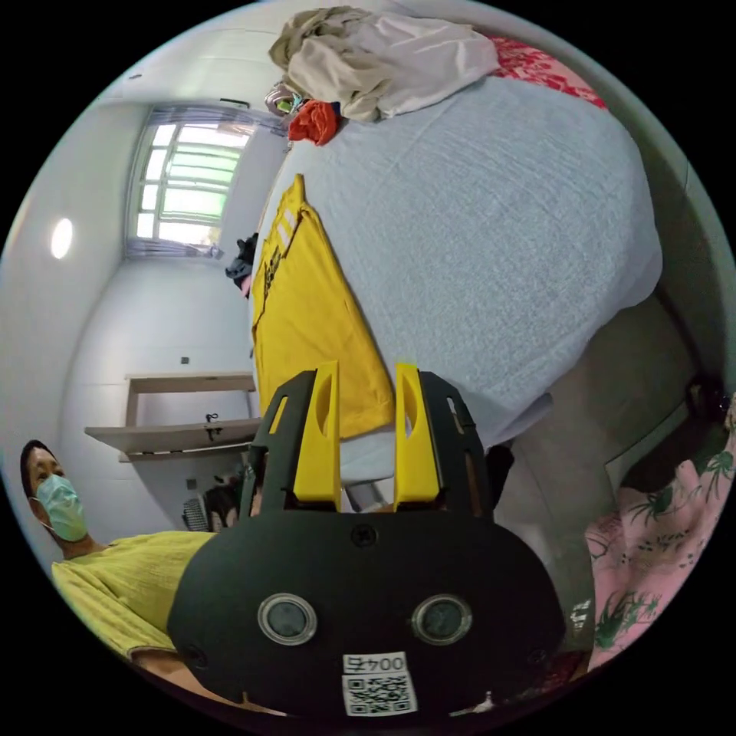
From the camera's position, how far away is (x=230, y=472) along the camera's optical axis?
6.770 feet

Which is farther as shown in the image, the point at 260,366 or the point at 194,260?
the point at 194,260

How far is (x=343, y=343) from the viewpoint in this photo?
355 mm

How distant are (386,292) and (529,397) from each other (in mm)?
220

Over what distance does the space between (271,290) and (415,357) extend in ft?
2.338

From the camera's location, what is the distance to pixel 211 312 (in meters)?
3.493

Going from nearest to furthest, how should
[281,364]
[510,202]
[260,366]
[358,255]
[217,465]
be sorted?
[510,202] → [358,255] → [281,364] → [260,366] → [217,465]

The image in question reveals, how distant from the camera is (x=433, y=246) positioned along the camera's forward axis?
21.9 cm

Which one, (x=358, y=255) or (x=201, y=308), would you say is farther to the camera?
(x=201, y=308)

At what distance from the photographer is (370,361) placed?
297 millimetres

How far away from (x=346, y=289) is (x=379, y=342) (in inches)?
4.87

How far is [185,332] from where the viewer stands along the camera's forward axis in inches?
117.64

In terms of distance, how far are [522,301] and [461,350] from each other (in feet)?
0.247

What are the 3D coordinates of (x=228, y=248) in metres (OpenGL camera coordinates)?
(-3.522, 3.119, -4.067)

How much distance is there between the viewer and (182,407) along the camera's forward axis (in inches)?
112.05

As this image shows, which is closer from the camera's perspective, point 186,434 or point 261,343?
point 261,343

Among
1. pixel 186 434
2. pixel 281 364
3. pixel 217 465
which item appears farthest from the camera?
pixel 217 465

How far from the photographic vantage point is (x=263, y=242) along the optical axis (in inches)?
37.90

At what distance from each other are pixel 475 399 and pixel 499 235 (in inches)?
6.37

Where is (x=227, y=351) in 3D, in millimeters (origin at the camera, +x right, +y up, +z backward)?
(-2566, 410, -3336)

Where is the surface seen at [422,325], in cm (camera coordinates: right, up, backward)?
(6.0, 5.6, -23.9)

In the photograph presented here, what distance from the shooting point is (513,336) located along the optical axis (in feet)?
0.529

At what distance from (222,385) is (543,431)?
418.3 centimetres
